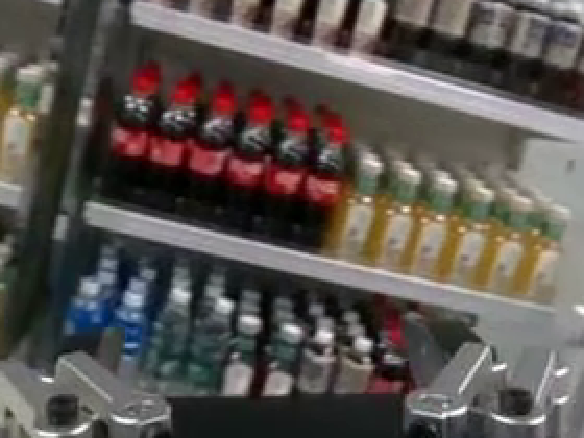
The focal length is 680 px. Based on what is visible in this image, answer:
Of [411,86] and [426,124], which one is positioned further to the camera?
[426,124]

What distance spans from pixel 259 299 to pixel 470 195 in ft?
1.57

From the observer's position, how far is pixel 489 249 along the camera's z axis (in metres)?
1.30

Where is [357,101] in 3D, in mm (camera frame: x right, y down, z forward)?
(143, -263, 1520)

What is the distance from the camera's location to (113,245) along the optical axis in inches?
55.70

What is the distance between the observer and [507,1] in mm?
1233

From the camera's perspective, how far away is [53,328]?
118.5 centimetres

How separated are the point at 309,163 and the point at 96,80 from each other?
0.41m

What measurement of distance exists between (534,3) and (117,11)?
0.74 m

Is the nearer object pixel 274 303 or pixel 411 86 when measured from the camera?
pixel 411 86

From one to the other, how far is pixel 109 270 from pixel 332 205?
17.78 inches

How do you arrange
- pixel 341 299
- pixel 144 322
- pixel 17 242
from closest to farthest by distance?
1. pixel 17 242
2. pixel 144 322
3. pixel 341 299

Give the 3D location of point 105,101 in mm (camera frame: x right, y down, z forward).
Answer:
(-313, -197, 1115)

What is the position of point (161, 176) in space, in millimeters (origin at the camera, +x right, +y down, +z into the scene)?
(-237, -78, 1218)

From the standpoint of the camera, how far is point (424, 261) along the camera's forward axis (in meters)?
1.29

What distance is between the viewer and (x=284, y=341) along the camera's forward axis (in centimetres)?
128.2

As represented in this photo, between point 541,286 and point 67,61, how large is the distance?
3.093 feet

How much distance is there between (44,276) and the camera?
44.81 inches

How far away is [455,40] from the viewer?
4.063ft

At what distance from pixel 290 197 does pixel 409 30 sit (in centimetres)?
36.8

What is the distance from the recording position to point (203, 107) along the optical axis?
4.010 feet

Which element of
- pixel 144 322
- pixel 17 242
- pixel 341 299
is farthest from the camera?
pixel 341 299

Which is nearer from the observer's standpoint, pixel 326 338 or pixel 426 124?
pixel 326 338
